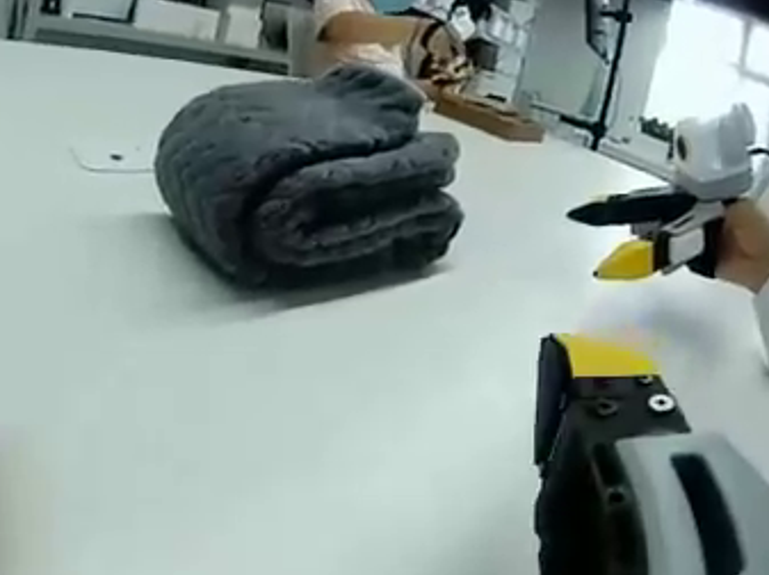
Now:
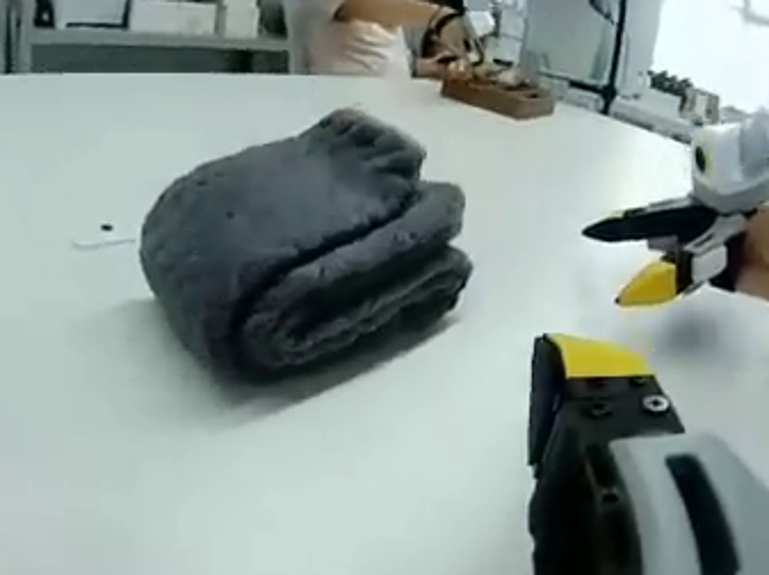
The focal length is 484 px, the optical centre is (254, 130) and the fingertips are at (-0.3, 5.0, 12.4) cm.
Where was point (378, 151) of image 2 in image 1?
[382, 92]
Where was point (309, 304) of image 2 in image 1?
[318, 202]
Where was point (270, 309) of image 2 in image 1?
[283, 197]
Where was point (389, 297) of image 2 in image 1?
[387, 221]
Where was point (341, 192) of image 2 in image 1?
[348, 118]
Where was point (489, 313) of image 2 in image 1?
[476, 269]
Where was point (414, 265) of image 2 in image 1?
[410, 196]
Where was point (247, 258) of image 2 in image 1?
[262, 152]
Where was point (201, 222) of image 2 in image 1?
[219, 125]
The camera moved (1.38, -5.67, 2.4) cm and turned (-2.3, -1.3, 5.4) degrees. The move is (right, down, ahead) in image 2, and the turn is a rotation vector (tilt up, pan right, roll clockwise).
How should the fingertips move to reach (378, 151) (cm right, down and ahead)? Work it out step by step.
Match in image 1: (382, 92)
Lens distortion: small
Corrected for the turn = (382, 92) rotated by (2.3, 1.3, -5.4) degrees = (389, 60)
Parallax in y = 60 - 151 = -91 px
Pixels from centre = 60 - 130 = -70 px
Depth = (focal length * move down - pixels from centre * move ahead) / parallax = (484 * (-5.67) - (-70) * 2.4) / (-91) = (-2744.28 - (-168)) / (-91) = -2576.28 / (-91) = 28.3 cm
Right of the camera ~ 7.4 cm
Down from the camera ~ 1.2 cm
Offset = (right, down, depth) - fingertips = (7.4, 1.2, 28.3) - (-0.3, 5.0, 12.4) = (7.7, -3.8, 15.9) cm
Between the fingers? no
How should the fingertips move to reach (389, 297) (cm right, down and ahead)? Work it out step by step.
Match in image 1: (387, 221)
Lens distortion: too large to triangulate
Estimated depth ~ 24.0 cm
Right of the camera ~ 7.2 cm
Down from the camera ~ 8.9 cm
Offset = (right, down, depth) - fingertips = (7.2, 8.9, 24.0) - (-0.3, 5.0, 12.4) = (7.5, 3.9, 11.6) cm
Between the fingers? no
